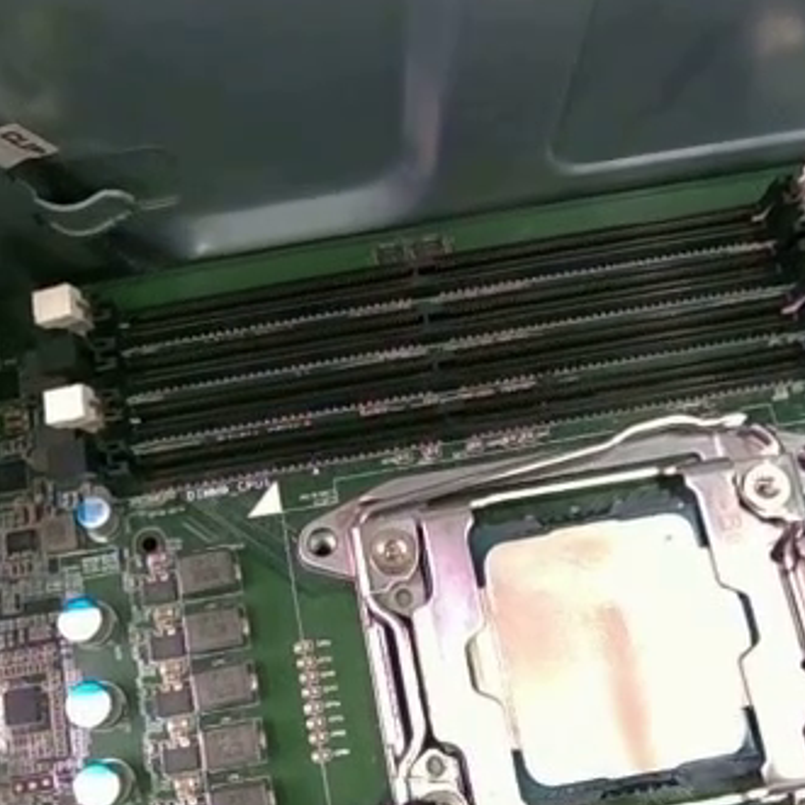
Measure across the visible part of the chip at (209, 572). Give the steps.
Actual size: about 1.1 cm
Opposite edges: (179, 578), (236, 567)
Apparent size = sqrt((236 - 179)^2 + (578 - 567)^2) = 58 px
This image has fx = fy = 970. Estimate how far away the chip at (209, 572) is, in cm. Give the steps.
Depth = focal length * actual size / apparent size = 970 * 1.1 / 58 = 18.4 cm
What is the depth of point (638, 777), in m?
0.16
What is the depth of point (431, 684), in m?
0.17
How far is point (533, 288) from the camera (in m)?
0.19
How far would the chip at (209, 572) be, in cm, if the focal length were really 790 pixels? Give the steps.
Depth = focal length * actual size / apparent size = 790 * 1.1 / 58 = 15.0 cm
